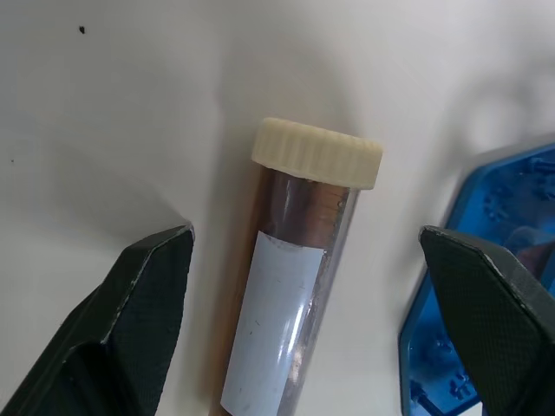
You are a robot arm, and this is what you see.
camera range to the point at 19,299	0.088 m.
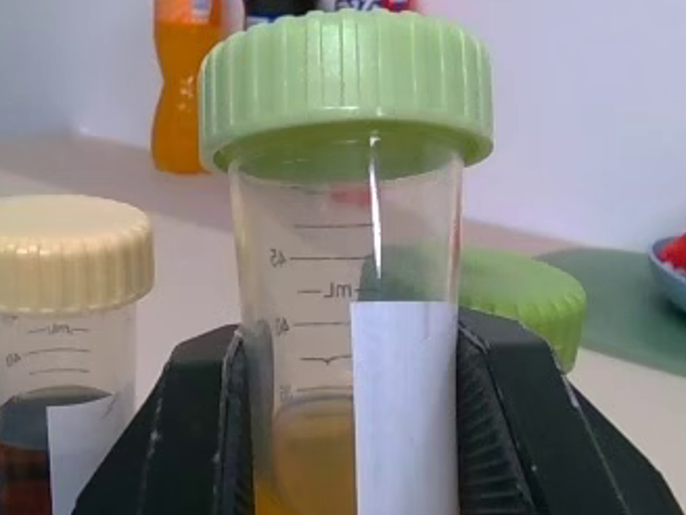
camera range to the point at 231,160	0.094 m.
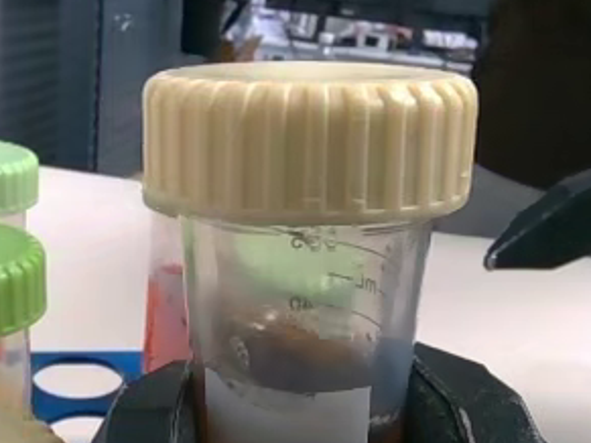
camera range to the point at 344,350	0.078 m.
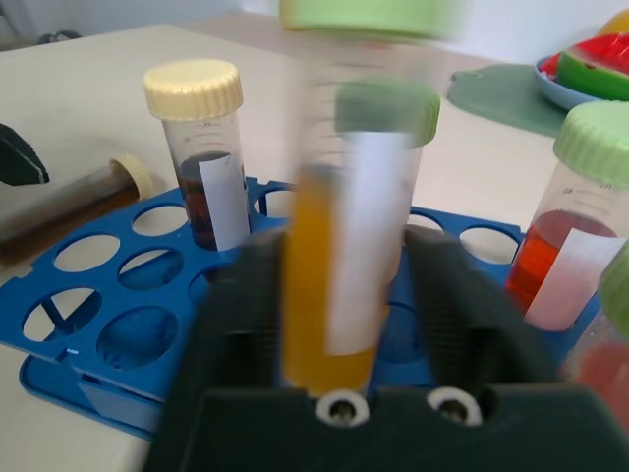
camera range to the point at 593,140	0.106 m.
